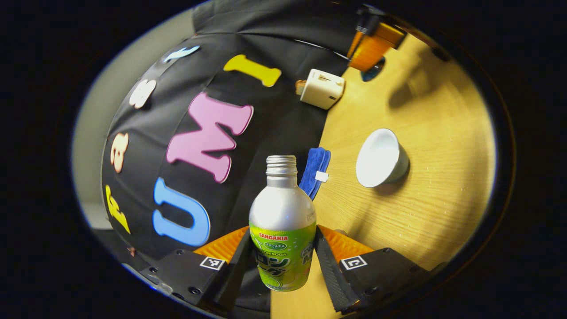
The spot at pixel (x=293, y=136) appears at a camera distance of 62.2 cm.
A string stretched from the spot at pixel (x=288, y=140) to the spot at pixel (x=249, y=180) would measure 25.7 cm.
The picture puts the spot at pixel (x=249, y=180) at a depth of 55.7 cm.
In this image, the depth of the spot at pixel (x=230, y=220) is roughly 52.2 cm.
